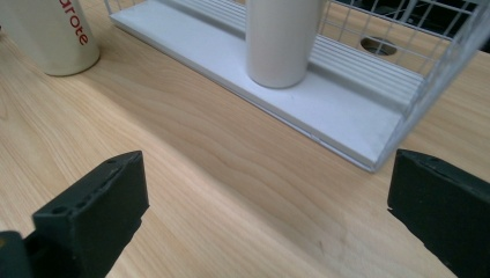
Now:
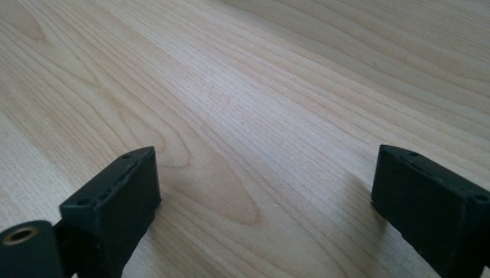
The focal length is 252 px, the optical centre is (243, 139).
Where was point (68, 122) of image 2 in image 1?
out of view
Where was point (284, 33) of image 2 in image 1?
[255, 209]
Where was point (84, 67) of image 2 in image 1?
hidden
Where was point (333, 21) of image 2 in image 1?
[292, 197]
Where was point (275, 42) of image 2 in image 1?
[247, 219]
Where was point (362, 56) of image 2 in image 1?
[310, 234]
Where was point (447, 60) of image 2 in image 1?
[373, 239]
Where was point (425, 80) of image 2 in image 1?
[355, 259]
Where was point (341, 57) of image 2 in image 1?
[295, 235]
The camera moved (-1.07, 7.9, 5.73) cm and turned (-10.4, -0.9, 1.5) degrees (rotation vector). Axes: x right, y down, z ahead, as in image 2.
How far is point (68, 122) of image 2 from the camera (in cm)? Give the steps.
In image 1: out of view, so can't triangulate
Depth by eye ≈ 11.4 cm
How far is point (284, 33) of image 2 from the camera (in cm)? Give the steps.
In image 1: (255, 209)
Lens distortion: small
Without the rotation = (255, 209) rotated by (10.4, 0.9, -1.5) degrees = (260, 161)
Disparity in y = 161 - 33 = 128 px
Pixels from centre = 161 - 139 = 22 px
Depth = (focal length * move down - pixels from centre * move ahead) / disparity = (252 * 7.9 - 22 * 5.73) / 128 = (1990.8 - 126.06) / 128 = 1864.74 / 128 = 14.6 cm
